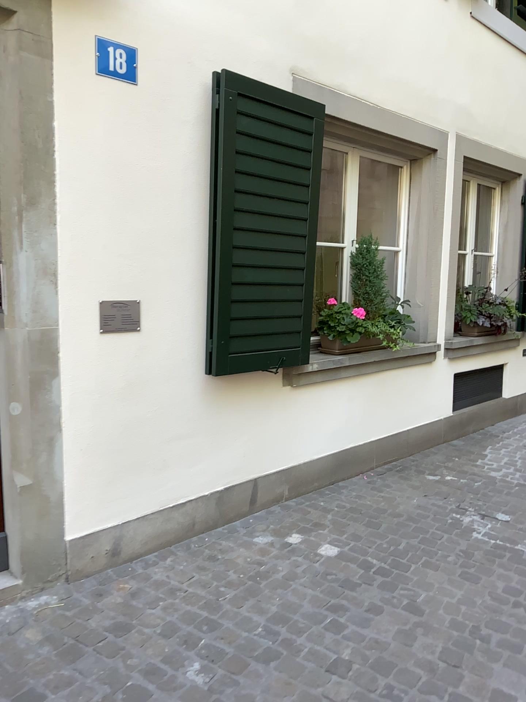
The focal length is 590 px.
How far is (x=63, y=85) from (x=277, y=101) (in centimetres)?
114

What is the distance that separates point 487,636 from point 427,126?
139 inches

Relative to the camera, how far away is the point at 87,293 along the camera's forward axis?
102 inches

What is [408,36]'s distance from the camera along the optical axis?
4.15m

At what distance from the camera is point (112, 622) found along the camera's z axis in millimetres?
2365

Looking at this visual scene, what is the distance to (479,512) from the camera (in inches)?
141

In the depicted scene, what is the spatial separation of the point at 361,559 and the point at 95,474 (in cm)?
139

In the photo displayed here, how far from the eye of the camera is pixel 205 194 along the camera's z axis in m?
2.95

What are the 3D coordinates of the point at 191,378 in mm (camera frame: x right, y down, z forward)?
(-380, 155, 3072)

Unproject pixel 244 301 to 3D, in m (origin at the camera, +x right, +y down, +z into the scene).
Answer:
(-0.11, -0.25, 3.13)

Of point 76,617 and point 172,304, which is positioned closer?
point 76,617

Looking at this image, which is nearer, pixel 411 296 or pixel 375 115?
pixel 375 115

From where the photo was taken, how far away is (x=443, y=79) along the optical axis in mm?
4512

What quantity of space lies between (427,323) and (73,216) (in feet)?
10.9

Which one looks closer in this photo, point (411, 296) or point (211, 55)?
point (211, 55)

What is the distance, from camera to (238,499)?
340 centimetres

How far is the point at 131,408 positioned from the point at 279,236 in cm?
125

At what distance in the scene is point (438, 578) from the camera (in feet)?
9.23

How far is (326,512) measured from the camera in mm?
3494

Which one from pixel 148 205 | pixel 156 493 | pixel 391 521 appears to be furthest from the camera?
pixel 391 521

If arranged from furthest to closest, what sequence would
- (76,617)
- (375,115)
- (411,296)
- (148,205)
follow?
(411,296), (375,115), (148,205), (76,617)

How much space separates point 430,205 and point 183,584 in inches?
141

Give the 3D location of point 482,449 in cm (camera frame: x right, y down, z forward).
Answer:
(177, 82, 474)
